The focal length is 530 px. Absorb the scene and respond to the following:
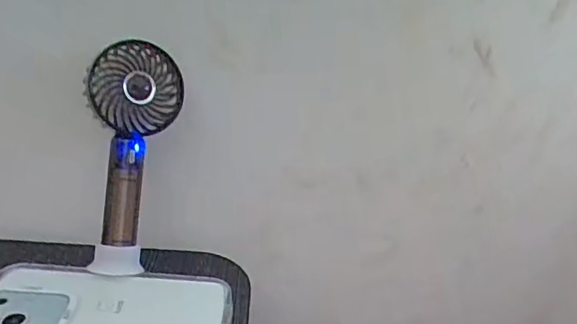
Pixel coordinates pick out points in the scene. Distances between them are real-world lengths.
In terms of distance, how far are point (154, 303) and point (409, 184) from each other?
28.1 cm

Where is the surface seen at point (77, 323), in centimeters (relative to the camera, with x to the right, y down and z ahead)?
(-13.6, 10.5, 34.5)

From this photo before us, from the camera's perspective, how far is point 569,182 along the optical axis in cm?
58.8

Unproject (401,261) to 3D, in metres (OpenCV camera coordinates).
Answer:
(0.127, 0.112, 0.600)

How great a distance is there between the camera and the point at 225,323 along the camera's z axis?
0.361 m

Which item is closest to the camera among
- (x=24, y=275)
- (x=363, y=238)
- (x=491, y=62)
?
(x=24, y=275)

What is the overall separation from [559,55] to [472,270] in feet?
0.845

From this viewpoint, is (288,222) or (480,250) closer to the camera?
(288,222)

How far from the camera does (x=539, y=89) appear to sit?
1.720 feet

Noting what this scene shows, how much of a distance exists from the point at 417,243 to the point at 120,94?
0.362m

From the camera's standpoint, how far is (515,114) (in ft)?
1.739

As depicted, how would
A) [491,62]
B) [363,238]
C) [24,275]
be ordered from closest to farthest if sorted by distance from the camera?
[24,275]
[491,62]
[363,238]

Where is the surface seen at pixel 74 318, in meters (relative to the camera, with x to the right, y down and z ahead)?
(-0.140, 0.102, 0.349)

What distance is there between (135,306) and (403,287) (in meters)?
0.352

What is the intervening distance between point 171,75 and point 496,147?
1.102 feet

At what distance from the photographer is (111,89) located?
392 millimetres

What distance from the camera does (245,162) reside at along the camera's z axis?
1.640 feet

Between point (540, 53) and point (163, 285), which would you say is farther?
point (540, 53)

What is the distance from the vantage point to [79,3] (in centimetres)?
44.5

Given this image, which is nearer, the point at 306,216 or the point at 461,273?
the point at 306,216

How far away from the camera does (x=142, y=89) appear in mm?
398

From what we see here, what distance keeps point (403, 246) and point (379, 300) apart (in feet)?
0.256

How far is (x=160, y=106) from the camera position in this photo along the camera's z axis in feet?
1.325
